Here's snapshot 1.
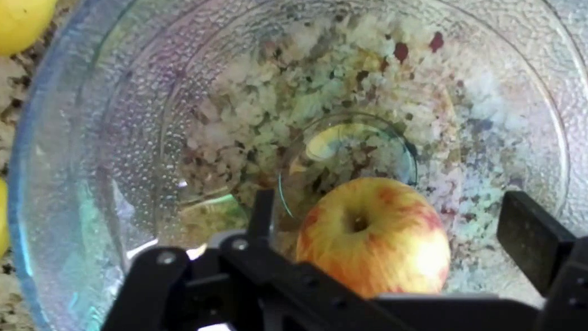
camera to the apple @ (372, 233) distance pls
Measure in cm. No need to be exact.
21 centimetres
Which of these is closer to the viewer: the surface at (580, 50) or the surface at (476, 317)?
The surface at (476, 317)
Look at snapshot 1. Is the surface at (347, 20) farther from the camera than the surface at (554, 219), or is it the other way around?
The surface at (347, 20)
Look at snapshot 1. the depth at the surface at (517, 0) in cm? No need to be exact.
19 centimetres
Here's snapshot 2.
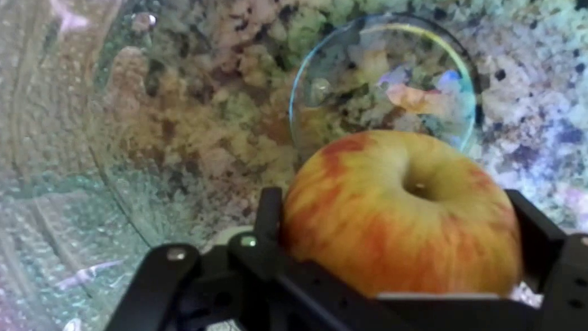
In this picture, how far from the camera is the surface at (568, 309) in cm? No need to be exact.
8 centimetres
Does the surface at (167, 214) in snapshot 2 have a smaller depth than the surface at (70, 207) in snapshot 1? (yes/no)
No
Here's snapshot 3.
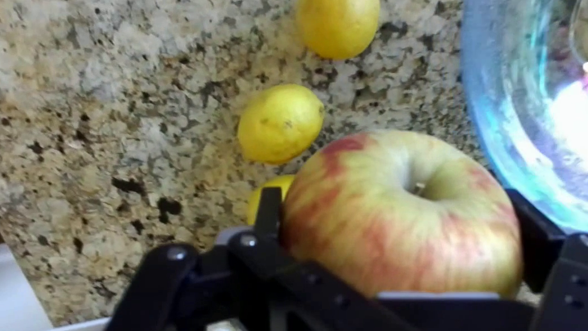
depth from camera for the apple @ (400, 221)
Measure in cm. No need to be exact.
11 centimetres
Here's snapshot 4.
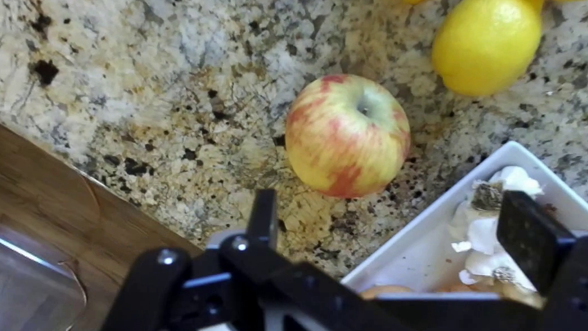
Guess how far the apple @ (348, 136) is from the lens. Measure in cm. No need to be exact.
23 centimetres
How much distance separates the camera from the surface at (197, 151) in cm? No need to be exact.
34 centimetres
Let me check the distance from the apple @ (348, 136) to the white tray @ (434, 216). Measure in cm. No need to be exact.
14 centimetres
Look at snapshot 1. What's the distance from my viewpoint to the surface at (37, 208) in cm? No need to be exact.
17 centimetres
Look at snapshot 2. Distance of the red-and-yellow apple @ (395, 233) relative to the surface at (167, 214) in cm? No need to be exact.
14 centimetres
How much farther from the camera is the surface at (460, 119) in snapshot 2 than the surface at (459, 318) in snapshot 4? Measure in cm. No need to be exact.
11 centimetres
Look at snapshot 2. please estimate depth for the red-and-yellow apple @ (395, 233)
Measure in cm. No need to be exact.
11 centimetres
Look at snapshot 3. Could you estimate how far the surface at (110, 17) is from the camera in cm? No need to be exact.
34 centimetres
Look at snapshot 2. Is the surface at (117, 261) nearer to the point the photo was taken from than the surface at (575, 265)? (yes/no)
No
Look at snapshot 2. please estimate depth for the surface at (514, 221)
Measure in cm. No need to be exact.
13 centimetres
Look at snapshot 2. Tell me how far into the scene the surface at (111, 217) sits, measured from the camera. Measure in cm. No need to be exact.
22 centimetres
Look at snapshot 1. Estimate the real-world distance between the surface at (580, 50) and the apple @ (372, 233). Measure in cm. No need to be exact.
13 centimetres
